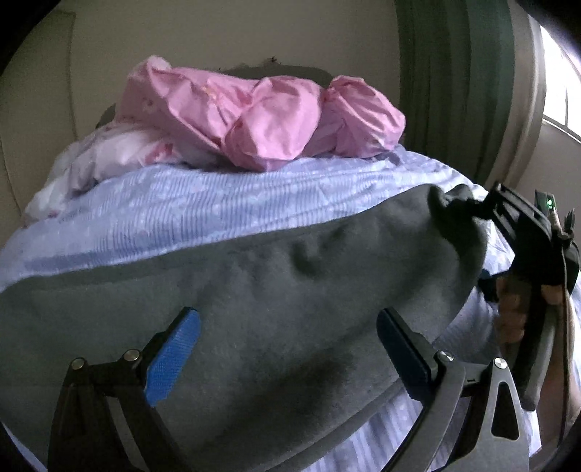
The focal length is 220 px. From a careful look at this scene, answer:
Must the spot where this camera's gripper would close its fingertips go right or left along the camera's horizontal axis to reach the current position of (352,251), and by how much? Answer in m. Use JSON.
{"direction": "right", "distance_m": 0.061}

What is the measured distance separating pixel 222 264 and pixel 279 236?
63 mm

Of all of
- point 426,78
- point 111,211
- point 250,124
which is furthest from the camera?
point 426,78

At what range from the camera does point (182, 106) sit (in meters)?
0.345

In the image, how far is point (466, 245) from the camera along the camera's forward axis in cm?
17.5

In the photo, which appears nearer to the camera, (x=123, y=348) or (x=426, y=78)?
(x=123, y=348)

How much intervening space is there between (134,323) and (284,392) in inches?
4.95

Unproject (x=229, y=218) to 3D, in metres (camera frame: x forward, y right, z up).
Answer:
(0.273, -0.073, 0.037)

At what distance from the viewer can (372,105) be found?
455 millimetres

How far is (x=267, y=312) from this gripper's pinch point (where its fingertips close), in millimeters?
43

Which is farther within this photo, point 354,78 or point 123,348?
point 354,78

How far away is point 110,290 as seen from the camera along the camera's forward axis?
15.3 cm

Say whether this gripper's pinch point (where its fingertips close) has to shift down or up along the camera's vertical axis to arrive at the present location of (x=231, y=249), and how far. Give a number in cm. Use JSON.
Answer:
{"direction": "up", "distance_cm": 3.3}

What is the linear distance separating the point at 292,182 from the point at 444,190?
1.041 ft

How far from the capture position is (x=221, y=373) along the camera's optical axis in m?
0.119

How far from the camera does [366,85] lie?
43.4 cm

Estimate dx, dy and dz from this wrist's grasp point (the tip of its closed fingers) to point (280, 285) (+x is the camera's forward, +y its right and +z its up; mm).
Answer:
(58, -6, 3)

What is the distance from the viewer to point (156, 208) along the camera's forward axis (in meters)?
0.264

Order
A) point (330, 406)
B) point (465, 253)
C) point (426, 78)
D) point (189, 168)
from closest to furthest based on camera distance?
point (330, 406) < point (465, 253) < point (189, 168) < point (426, 78)

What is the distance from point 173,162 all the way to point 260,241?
0.353m

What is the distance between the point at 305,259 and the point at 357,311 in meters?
0.070

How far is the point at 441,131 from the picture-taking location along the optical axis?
44.76 inches

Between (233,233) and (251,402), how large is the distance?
197 millimetres

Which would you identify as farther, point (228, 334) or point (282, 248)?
point (282, 248)

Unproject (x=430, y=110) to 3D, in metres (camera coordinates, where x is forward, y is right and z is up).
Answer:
(1.147, 1.038, 0.999)

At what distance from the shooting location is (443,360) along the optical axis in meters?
0.061

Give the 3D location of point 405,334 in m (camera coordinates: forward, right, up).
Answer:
(0.081, 0.050, -0.037)
